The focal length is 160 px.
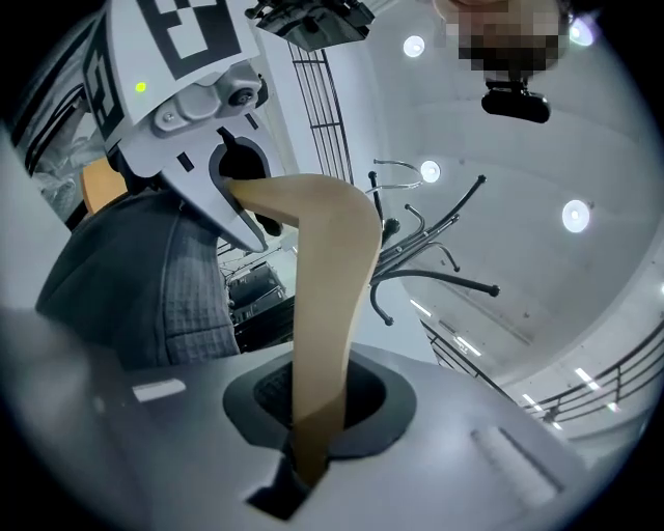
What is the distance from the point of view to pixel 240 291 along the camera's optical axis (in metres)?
2.651

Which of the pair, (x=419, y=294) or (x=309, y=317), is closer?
(x=309, y=317)

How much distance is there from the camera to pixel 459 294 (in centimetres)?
418.9

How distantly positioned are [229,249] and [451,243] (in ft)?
18.496

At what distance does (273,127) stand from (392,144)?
3070 millimetres

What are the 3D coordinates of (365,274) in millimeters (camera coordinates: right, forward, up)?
(18, 81, -6)

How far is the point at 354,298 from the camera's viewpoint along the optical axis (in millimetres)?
78

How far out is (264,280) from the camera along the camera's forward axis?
9.457 feet

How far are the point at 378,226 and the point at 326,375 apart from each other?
8.5 centimetres

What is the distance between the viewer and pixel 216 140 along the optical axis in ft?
0.253

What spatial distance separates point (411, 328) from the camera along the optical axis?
7.125ft

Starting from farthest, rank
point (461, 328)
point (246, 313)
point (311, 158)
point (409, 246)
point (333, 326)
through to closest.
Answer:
point (461, 328), point (311, 158), point (246, 313), point (409, 246), point (333, 326)

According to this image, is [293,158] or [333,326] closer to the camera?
[333,326]

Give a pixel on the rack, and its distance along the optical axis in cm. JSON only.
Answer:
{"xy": [417, 243], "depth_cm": 33.0}

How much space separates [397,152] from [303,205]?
4.939 metres

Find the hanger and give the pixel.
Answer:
(326,279)

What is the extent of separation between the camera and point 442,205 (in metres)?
3.501

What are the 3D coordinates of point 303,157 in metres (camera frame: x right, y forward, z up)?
(-0.637, 3.148, 2.427)

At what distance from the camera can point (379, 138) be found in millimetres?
3466
